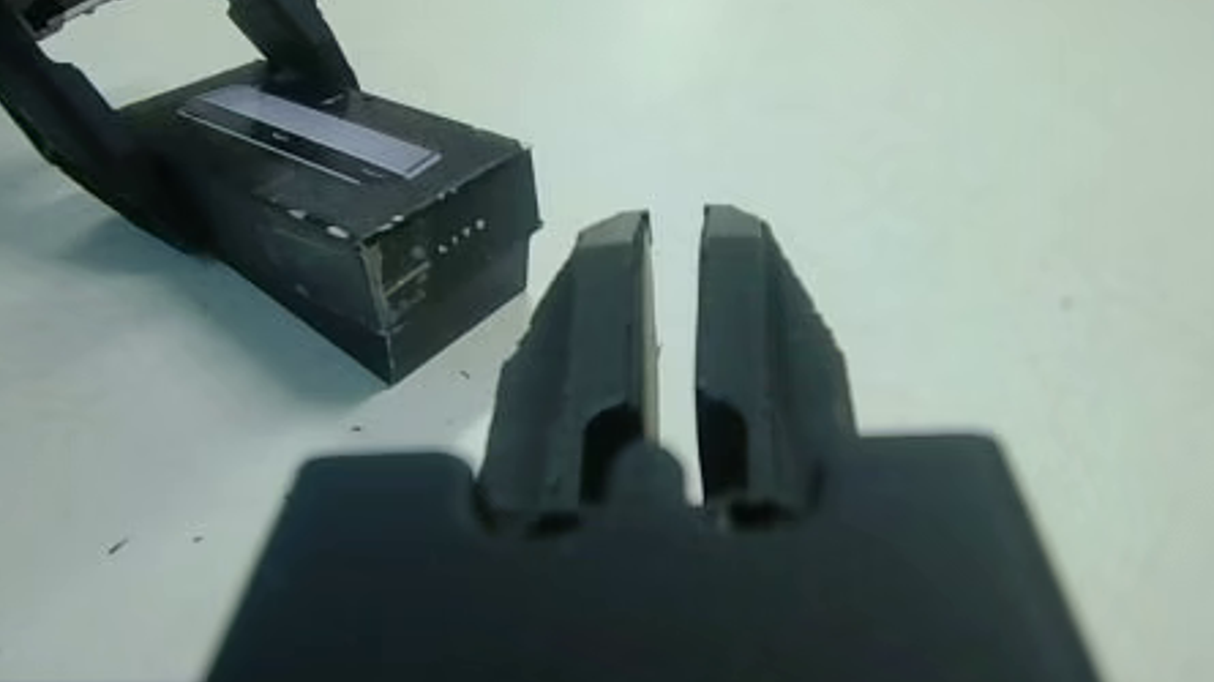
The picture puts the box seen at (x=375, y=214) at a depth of 18 centimeters.
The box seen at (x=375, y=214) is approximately 6 centimeters in width.
